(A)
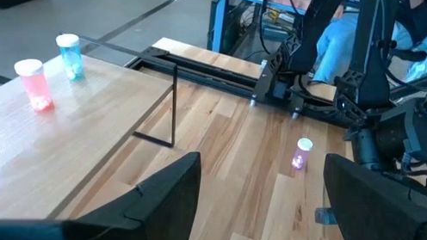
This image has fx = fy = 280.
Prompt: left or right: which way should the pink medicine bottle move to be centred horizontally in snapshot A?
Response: right

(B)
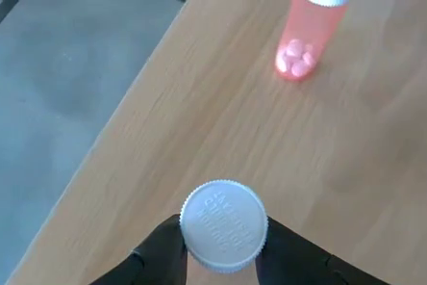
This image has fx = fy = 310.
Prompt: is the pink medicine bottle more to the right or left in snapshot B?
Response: right

